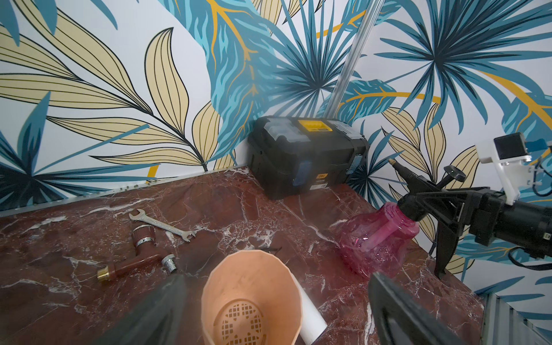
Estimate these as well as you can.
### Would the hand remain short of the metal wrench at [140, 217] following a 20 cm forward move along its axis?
yes

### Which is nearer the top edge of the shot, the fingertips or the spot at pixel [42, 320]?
the fingertips

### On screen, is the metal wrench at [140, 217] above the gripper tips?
yes

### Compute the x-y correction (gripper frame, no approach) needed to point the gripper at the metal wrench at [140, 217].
left 29.7 cm; down 18.8 cm

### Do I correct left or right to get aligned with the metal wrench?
left

